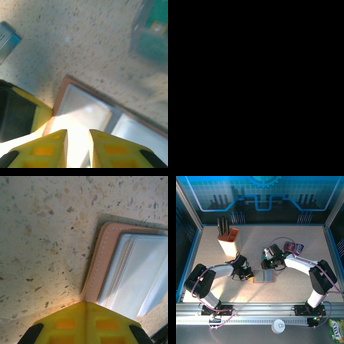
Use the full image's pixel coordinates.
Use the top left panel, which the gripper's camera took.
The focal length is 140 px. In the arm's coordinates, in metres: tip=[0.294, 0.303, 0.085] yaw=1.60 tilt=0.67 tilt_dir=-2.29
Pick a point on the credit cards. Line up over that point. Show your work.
Credit cards: pixel (161, 31)
Spot straight below the gripper: (107, 116)
Error right in the image ≈ 0.049 m
Error up in the image ≈ 0.075 m
Image right, in the arm's axes = (cos(yaw), sin(yaw)) = (cos(1.60), sin(1.60)) = (-0.029, 1.000)
Image up, in the arm's axes = (-sin(yaw), cos(yaw)) = (-1.000, -0.029)
Move = error right × image right + error up × image up = 0.049 × (-0.029, 1.000) + 0.075 × (-1.000, -0.029) = (-0.076, 0.047) m
New position = tip + move = (0.294, 0.303) + (-0.076, 0.047) = (0.218, 0.350) m
Distance to move = √((-0.076)² + 0.047²) = 0.089 m
Already lined up (within 0.02 m)? 0.089 ≥ 0.02, so no
